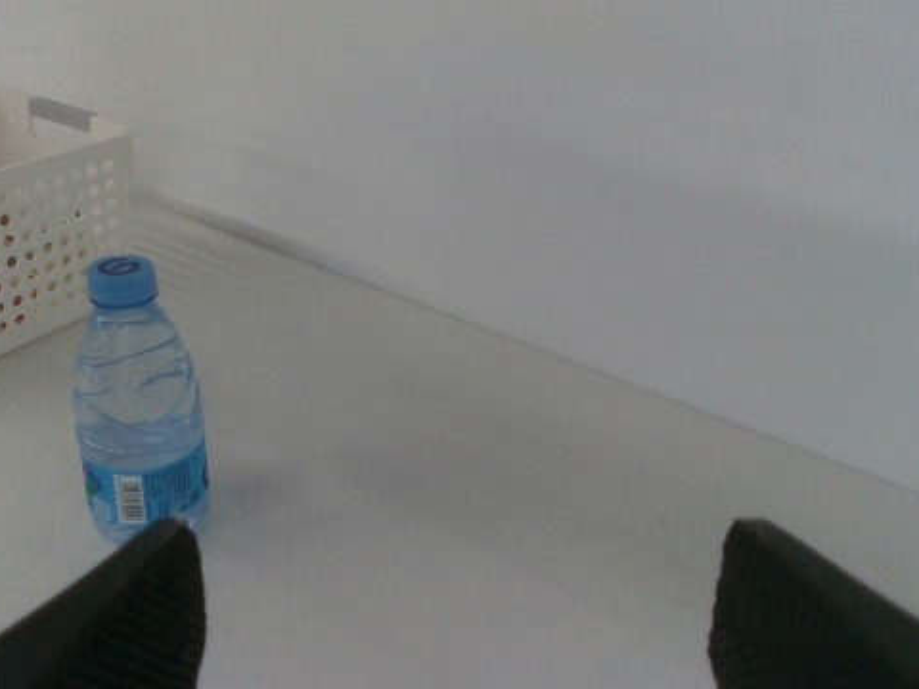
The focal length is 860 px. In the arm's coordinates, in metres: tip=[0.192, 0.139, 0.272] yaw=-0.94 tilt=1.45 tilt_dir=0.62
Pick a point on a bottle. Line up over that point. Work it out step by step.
Bottle: at (144, 414)
Spot straight below the gripper: below the picture
Offset right in the picture: about -0.134 m
Offset up in the picture: about 0.283 m
Picture right, in the arm's axes = (cos(yaw), sin(yaw)) = (cos(-0.94), sin(-0.94)) = (0.590, -0.808)
Picture up, in the arm's axes = (-sin(yaw), cos(yaw)) = (0.808, 0.590)
Move = offset right * picture right + offset up * picture up = -0.134 * (0.590, -0.808) + 0.283 * (0.808, 0.590) = (0.150, 0.275) m
Goal = tip + move = (0.192, 0.139) + (0.150, 0.275) = (0.342, 0.414) m
Distance to move = sqrt(0.150^2 + 0.275^2) = 0.313 m
Lined up to begin with (within 0.02 m)? 0.313 >= 0.02, so no
